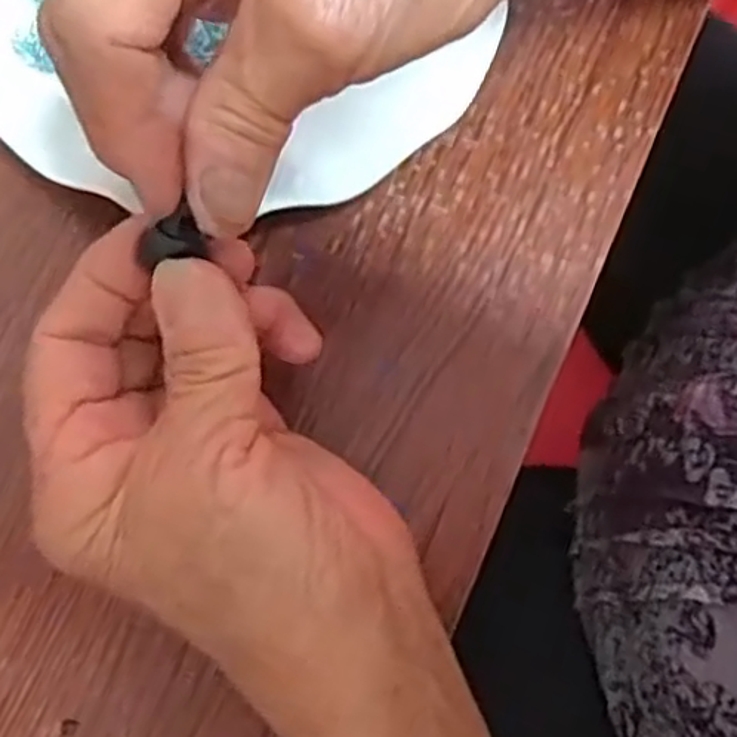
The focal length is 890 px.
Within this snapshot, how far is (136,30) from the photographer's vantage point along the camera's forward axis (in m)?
0.17

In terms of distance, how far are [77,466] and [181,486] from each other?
2.7 cm

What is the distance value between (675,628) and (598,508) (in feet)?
0.20

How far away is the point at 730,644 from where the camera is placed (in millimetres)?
296

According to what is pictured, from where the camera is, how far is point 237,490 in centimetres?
19.1

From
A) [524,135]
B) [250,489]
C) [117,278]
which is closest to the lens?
[250,489]

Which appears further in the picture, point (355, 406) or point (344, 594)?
point (355, 406)

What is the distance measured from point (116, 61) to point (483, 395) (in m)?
0.15

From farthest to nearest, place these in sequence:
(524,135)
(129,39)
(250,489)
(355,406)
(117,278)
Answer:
(524,135) > (355,406) > (117,278) > (250,489) > (129,39)

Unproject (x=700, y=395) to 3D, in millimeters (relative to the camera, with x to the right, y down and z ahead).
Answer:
(119, 9, 326)

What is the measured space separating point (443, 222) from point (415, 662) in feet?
0.47

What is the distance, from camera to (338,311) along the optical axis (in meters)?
0.28

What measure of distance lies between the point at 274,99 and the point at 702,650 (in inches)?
8.97

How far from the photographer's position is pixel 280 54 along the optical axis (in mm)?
179

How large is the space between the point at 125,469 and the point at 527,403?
0.425 feet

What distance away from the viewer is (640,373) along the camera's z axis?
380 mm

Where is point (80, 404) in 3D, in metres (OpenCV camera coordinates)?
(-0.067, 0.008, 0.207)

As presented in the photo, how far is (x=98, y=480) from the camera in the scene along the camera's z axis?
0.651 feet

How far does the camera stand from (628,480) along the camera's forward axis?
0.35 metres

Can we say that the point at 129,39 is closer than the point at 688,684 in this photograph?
Yes

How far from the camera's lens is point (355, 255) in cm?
28.8

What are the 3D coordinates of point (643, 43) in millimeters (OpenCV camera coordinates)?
(98, -116, 315)

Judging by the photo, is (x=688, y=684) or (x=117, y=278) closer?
(x=117, y=278)
